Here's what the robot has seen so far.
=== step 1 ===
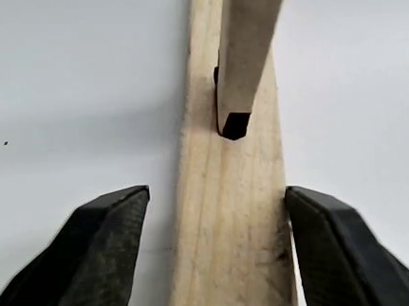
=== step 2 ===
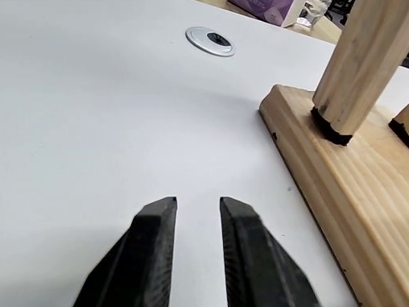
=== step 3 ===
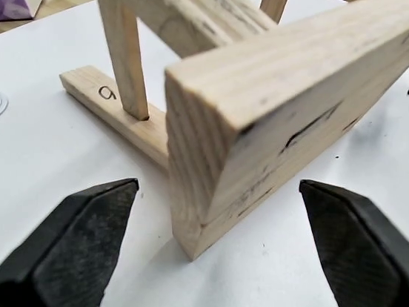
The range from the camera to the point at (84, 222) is 0.06 metres.
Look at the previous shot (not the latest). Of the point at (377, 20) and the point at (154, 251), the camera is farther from the point at (377, 20).
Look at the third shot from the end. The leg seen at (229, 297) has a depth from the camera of 0.08 metres.
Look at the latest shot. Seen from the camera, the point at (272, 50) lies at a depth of 0.07 metres.
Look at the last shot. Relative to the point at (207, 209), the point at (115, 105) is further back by 0.13 metres.
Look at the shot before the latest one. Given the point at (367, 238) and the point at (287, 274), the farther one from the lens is the point at (367, 238).
